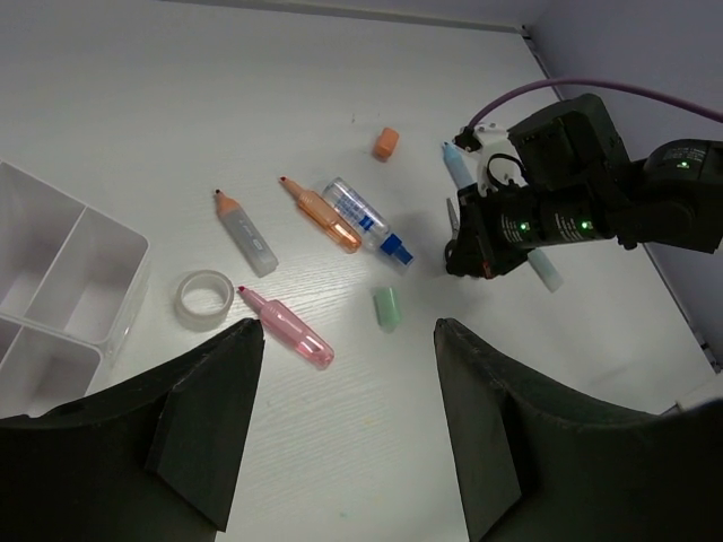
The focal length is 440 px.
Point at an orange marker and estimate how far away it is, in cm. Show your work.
Location: (310, 202)
Edges: (283, 176), (357, 247)
Size in the image = sqrt((357 - 283)^2 + (247 - 176)^2) = 103 px
Actual size: about 11.6 cm
Distance from the camera = focal length * actual size / size in the image = 440 * 11.6 / 103 = 49.6 cm
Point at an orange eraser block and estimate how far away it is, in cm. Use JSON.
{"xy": [385, 146], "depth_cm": 56.8}
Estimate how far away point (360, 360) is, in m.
0.459
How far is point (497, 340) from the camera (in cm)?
54.0
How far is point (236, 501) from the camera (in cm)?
36.7
